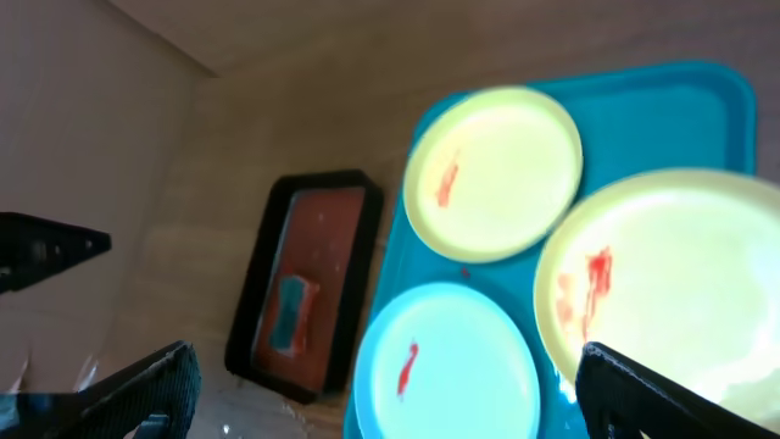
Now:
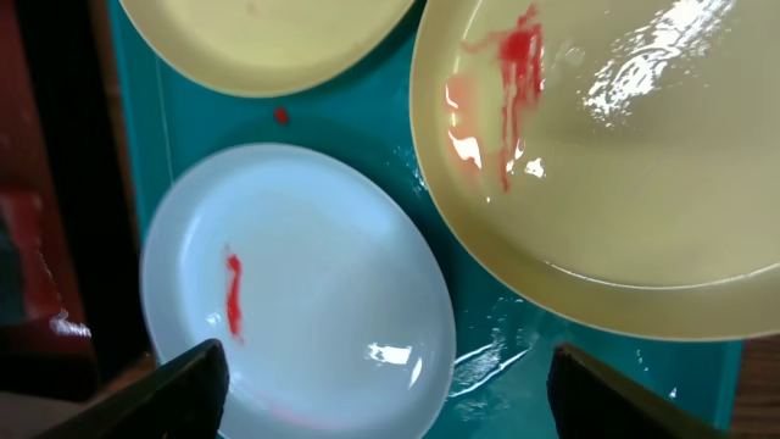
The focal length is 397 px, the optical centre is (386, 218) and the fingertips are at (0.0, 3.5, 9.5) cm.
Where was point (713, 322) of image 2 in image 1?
out of view
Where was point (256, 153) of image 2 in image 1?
[446, 288]
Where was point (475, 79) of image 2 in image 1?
[574, 276]
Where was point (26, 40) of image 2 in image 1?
[359, 214]
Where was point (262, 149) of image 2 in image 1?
[450, 286]
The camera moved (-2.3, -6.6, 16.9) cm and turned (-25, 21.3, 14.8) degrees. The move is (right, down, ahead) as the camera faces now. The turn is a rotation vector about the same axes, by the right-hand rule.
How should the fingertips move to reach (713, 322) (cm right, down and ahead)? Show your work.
Match in image 1: out of view, so can't triangulate
Estimated depth: about 16.1 cm
Right of the camera: about 13.5 cm
Down from the camera: about 4.3 cm
From the fingertips = (right, down, depth) - fingertips = (13.5, 4.3, 16.1) - (0.0, 3.5, 9.5) = (13.5, 0.8, 6.6) cm
Between the fingers? no
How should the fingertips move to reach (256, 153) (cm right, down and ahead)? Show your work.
Match in image 1: (446, 288)
Lens distortion: small
Corrected for the turn = (446, 288) rotated by (25, -21.3, -14.8) degrees = (288, 113)
Disparity in y = 113 - 153 = -40 px
Pixels from centre = 113 - 218 = -105 px
Depth = (focal length * move down - pixels from centre * move ahead) / disparity = (397 * (-6.6) - (-105) * 16.9) / (-40) = (-2620.2 - (-1774.5)) / (-40) = -845.7 / (-40) = 21.1 cm
Right of the camera = (x - centre x) * depth / focal length = (256 - 386) * 21.1 / 397 = -6.9 cm
Down from the camera = (y - centre y) * depth / focal length = (153 - 218) * 21.1 / 397 = -3.5 cm
From the fingertips = (right, down, depth) - fingertips = (-6.9, -3.5, 21.1) - (0.0, 3.5, 9.5) = (-6.9, -7.0, 11.6) cm
Between the fingers? no
